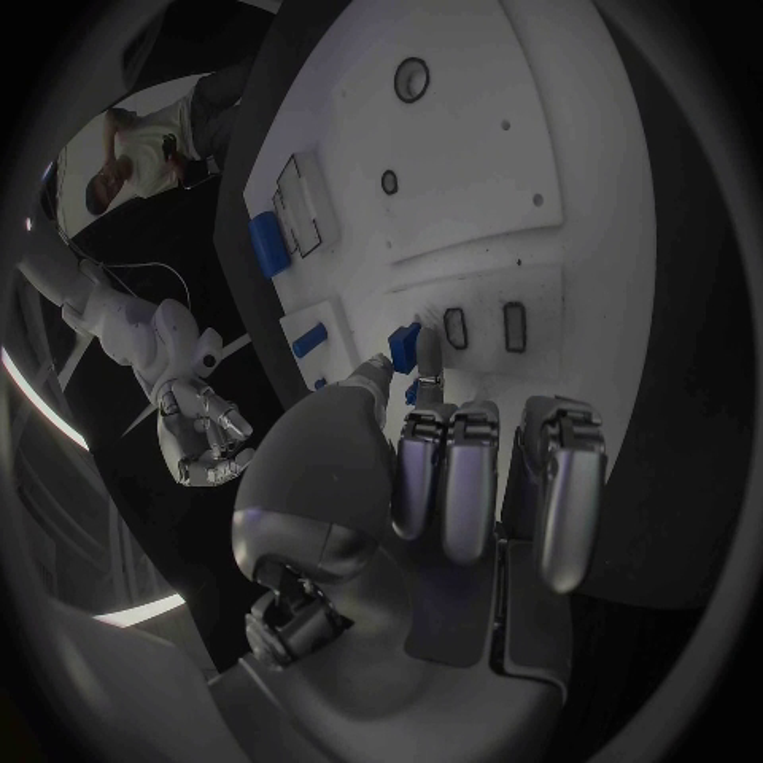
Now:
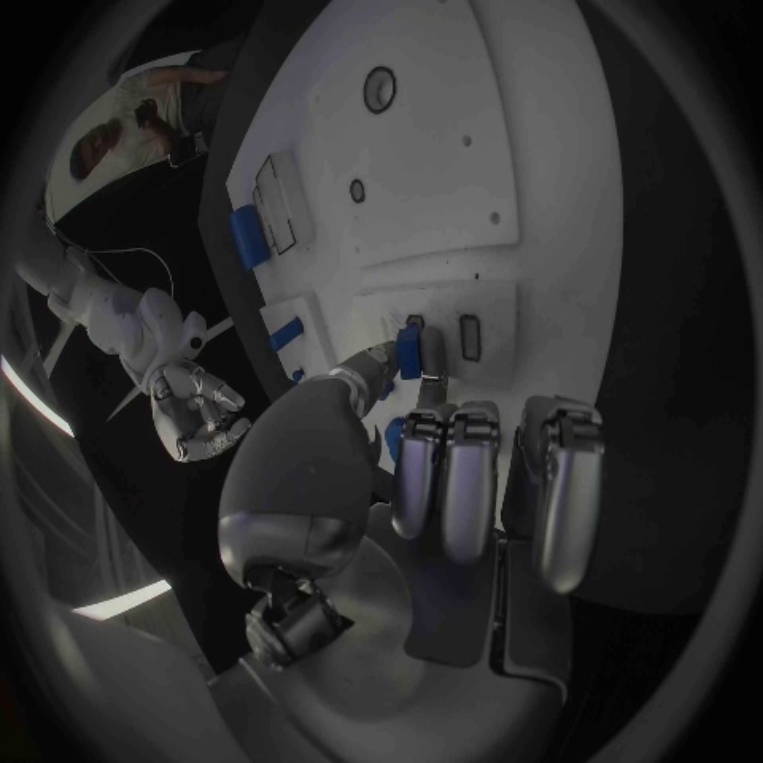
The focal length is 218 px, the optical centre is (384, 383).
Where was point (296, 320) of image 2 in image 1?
[319, 326]
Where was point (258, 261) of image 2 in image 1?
[277, 269]
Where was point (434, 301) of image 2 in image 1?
[476, 291]
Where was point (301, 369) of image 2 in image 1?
[323, 378]
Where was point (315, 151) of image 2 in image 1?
[340, 148]
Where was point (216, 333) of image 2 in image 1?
[232, 350]
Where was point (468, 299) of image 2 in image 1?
[512, 286]
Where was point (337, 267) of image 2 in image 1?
[365, 267]
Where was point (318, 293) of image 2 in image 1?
[344, 296]
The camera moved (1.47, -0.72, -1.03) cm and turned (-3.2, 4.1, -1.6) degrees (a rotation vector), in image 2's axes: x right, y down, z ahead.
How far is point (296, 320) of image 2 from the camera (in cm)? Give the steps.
In image 1: (319, 326)
Lens distortion: too large to triangulate
Estimated depth ≈ 22.6 cm
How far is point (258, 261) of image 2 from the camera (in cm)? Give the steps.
In image 1: (277, 269)
Lens distortion: too large to triangulate
Estimated depth ≈ 21.7 cm
